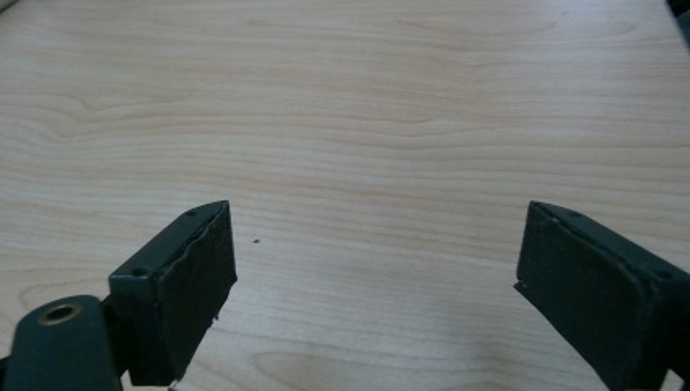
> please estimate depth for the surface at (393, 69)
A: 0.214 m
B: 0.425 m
A: 0.214 m
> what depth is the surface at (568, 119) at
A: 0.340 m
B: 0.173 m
B: 0.173 m
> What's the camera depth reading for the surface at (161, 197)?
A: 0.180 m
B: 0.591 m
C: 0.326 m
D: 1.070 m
A: 0.180 m
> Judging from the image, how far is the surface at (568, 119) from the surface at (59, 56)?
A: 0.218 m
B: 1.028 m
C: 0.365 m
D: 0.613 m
C: 0.365 m
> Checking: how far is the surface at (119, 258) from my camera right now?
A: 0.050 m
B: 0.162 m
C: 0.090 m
B: 0.162 m
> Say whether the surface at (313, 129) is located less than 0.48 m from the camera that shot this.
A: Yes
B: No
A: Yes
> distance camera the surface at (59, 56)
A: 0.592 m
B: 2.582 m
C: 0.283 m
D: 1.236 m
C: 0.283 m
